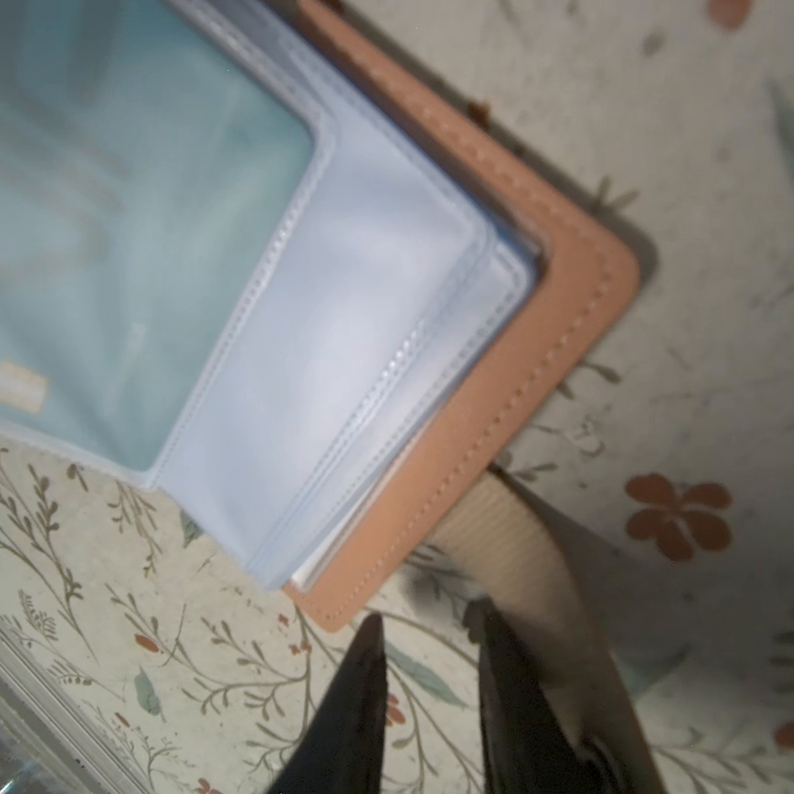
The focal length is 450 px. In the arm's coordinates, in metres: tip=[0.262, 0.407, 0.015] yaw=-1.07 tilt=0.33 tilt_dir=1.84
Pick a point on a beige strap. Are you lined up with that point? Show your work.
Beige strap: at (503, 542)
Going straight down, the gripper lands at: (449, 623)
Gap right in the image ≈ 0.011 m
Gap up in the image ≈ 0.028 m
Image right, in the arm's axes = (cos(yaw), sin(yaw)) = (cos(-1.07), sin(-1.07)) = (0.480, -0.877)
Image up, in the arm's axes = (-sin(yaw), cos(yaw)) = (0.877, 0.480)
Move = gap right * image right + gap up * image up = 0.011 * (0.480, -0.877) + 0.028 * (0.877, 0.480) = (0.030, 0.004) m
New position = tip + move = (0.262, 0.407) + (0.030, 0.004) = (0.292, 0.411) m
Length of the move = sqrt(0.030^2 + 0.004^2) = 0.030 m
Lined up (within 0.02 m)? 0.030 >= 0.02, so no
